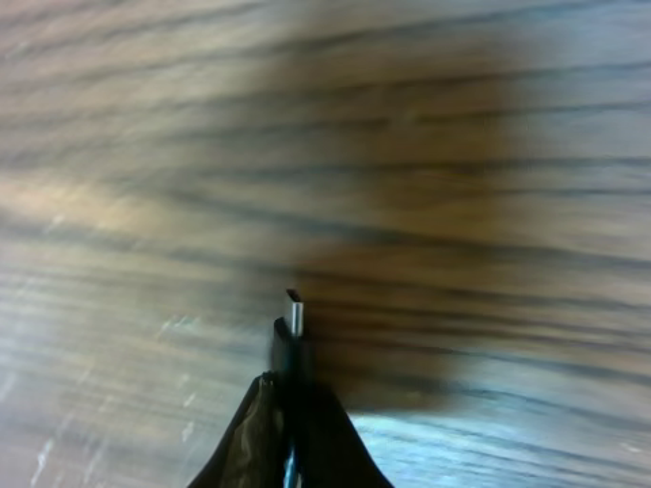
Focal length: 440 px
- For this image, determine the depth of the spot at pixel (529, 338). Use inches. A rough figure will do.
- About 3 in
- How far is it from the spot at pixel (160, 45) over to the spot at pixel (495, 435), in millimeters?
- About 105 mm
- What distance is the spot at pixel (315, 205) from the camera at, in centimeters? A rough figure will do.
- About 9 cm
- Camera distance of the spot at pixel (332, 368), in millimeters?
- About 97 mm
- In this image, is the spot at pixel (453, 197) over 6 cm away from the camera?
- Yes
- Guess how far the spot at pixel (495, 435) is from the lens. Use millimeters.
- About 94 mm
